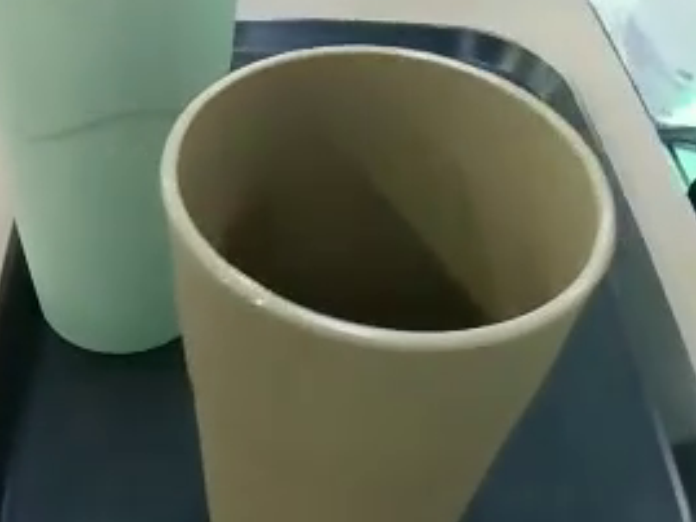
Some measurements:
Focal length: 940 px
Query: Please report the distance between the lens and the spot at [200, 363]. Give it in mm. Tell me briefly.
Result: Seen from the camera, the spot at [200, 363] lies at a depth of 185 mm.
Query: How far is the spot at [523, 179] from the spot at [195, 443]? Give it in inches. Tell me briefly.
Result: The distance from the spot at [523, 179] to the spot at [195, 443] is 6 in.
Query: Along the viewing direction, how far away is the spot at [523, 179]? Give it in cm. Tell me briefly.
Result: From the lens, the spot at [523, 179] is about 21 cm away.
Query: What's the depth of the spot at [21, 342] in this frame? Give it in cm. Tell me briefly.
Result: The camera sees the spot at [21, 342] at a depth of 33 cm.
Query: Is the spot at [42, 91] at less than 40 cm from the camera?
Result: Yes
